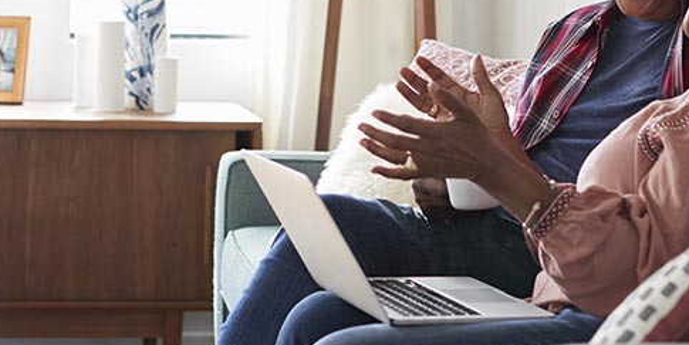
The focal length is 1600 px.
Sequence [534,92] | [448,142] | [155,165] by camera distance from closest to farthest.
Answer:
[448,142] → [534,92] → [155,165]

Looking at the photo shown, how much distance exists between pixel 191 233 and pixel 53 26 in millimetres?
723

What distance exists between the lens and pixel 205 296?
366 cm

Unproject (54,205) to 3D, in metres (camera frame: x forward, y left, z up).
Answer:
(3.56, 0.65, -0.07)

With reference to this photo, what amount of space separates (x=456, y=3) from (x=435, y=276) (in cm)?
174

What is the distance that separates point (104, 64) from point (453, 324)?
1853 mm

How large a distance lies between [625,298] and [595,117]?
74 cm

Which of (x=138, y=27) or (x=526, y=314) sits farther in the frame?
(x=138, y=27)

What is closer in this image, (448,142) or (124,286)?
(448,142)

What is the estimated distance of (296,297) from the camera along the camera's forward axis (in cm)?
230

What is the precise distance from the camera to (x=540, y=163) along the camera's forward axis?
258 cm

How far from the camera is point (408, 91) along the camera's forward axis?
2269mm

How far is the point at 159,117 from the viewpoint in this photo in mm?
3623

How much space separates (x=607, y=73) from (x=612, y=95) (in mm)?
54

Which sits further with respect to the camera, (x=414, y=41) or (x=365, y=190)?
(x=414, y=41)

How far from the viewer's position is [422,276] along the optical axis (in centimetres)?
251

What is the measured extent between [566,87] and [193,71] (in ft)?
5.54

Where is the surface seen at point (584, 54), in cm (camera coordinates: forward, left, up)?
(257, -38, 19)

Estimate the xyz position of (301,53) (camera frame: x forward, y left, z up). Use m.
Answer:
(3.97, 0.11, 0.30)

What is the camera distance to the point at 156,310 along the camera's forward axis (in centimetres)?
368

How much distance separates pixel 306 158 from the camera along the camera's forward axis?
3302mm

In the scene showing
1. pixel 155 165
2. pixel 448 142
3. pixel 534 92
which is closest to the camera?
pixel 448 142

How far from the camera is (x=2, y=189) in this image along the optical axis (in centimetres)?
353
